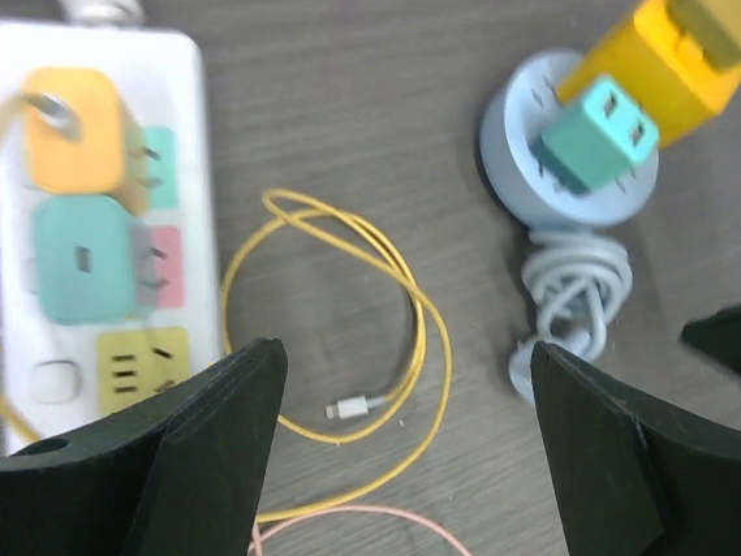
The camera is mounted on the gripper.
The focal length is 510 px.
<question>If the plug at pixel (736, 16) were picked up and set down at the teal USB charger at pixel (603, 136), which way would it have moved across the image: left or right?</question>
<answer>Left.</answer>
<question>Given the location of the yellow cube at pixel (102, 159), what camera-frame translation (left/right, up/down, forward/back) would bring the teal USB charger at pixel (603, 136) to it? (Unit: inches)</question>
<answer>Left by 7.4 in, down by 1.0 in, back by 2.3 in.</answer>
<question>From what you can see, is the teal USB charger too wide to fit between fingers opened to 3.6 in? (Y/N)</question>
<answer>N.</answer>
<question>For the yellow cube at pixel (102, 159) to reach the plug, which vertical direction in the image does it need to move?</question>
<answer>Up.</answer>
